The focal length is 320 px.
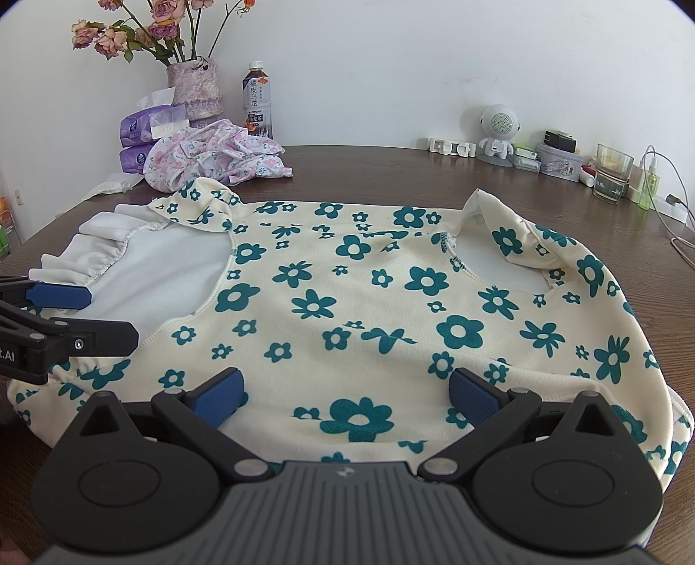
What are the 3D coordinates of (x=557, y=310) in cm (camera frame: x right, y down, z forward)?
(14.9, 1.1, 19.5)

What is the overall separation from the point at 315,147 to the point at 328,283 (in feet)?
1.799

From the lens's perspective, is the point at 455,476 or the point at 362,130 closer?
the point at 455,476

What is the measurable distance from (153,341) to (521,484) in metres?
0.193

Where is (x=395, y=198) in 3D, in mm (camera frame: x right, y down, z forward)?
(59, -117, 382)

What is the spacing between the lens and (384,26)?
1.709ft

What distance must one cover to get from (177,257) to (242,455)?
0.250 meters

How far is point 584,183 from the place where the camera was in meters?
0.562

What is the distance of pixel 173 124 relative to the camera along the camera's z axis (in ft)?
1.658

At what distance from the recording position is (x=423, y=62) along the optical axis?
0.559 metres

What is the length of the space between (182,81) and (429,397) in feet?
2.479

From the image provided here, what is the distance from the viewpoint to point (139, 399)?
13.7 cm

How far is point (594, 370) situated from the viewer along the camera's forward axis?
152 millimetres

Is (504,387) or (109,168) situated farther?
(109,168)

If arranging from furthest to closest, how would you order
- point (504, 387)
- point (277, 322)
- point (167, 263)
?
point (167, 263) > point (277, 322) > point (504, 387)

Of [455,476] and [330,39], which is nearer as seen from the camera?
[455,476]

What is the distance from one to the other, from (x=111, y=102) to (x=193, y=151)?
0.622m

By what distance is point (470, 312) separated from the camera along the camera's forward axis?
20.0cm

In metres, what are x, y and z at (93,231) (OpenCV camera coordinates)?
(-0.299, -0.074, 0.292)

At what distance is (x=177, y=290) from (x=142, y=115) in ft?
1.646

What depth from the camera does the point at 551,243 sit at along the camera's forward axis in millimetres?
221

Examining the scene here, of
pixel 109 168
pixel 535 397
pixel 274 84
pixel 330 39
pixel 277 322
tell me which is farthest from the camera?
pixel 109 168

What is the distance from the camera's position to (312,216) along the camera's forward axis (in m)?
0.318
